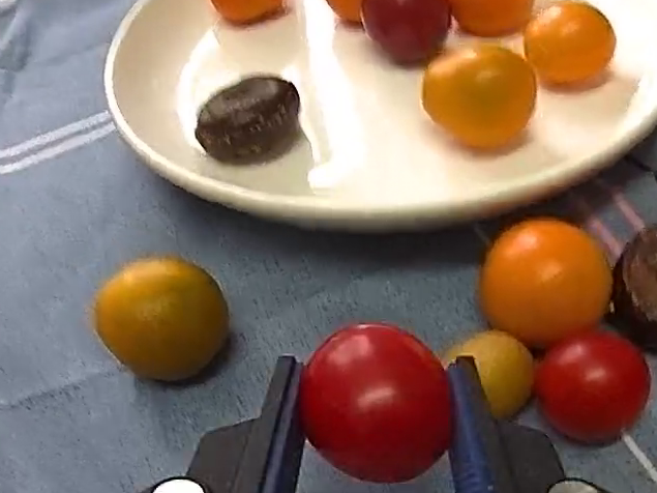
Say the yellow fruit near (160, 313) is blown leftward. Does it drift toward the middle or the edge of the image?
The edge.

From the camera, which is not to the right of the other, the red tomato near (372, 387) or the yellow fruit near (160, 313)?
The yellow fruit.

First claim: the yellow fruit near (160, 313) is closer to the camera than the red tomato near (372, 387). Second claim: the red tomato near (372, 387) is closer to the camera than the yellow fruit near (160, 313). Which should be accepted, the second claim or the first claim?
The second claim.

